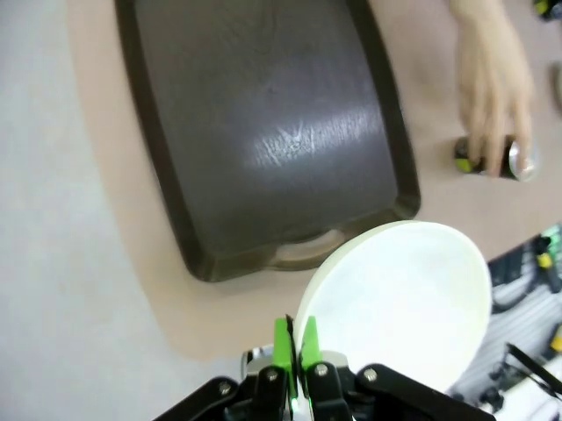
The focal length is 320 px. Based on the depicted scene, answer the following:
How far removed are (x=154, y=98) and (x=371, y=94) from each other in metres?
0.256

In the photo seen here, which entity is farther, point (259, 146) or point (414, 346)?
point (259, 146)

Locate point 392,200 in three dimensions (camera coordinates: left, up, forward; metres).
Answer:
(-0.154, 0.022, 0.397)

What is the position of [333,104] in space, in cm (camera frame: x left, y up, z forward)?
(-7.0, 13.3, 35.4)

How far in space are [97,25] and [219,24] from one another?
14.7 cm

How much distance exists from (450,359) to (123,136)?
35.7 cm

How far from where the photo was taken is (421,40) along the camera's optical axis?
36.4cm

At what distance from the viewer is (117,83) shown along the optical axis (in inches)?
11.94

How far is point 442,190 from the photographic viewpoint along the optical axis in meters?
0.421

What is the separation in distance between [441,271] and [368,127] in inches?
10.66

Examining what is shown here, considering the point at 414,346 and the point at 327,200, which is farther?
the point at 327,200

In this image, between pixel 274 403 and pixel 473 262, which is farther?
pixel 473 262

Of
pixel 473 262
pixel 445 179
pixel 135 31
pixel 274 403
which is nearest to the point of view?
pixel 274 403

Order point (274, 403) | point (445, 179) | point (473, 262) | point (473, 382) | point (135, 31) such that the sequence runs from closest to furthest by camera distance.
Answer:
1. point (274, 403)
2. point (473, 262)
3. point (135, 31)
4. point (445, 179)
5. point (473, 382)

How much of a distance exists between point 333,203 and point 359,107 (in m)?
0.123

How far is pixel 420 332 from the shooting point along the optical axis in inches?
5.89

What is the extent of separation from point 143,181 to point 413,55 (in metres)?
0.381

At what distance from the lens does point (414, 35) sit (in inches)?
14.15

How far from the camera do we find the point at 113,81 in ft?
0.990

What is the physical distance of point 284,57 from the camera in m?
0.327

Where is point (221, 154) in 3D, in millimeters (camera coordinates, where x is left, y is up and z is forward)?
(57, 68, 338)

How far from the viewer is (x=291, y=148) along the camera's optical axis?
13.89 inches

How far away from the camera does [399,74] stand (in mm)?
366
